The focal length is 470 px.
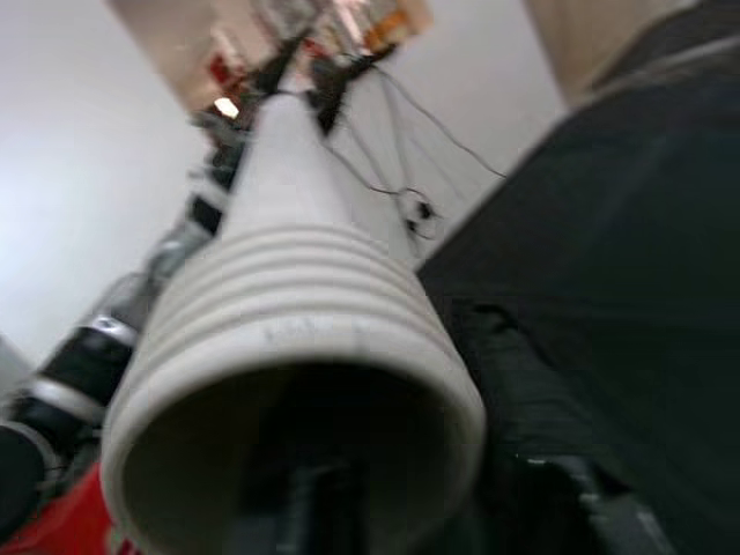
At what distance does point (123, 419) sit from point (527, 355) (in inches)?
2.37

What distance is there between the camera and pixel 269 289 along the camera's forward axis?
74 millimetres

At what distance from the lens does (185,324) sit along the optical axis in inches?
2.83

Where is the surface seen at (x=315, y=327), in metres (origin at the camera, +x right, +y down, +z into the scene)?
(-0.008, 0.008, 0.067)

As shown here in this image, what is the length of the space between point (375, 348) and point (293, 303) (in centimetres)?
1.4

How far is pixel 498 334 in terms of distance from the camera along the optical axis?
7.5 cm

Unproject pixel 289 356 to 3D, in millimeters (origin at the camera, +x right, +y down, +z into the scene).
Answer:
(-11, 12, 65)

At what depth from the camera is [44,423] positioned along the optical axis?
11.67 inches

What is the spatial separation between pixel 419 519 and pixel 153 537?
0.038 meters

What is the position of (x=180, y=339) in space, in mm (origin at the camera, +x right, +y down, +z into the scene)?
(-28, 10, 69)

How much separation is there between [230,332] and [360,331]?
0.061 ft

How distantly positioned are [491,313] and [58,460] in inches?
12.87

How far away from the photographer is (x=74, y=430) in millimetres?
307

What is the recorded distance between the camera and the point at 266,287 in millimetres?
74

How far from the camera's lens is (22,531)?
0.909ft

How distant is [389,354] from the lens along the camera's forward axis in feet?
0.220

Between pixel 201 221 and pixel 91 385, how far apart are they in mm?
140

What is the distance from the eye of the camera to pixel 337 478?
63 mm
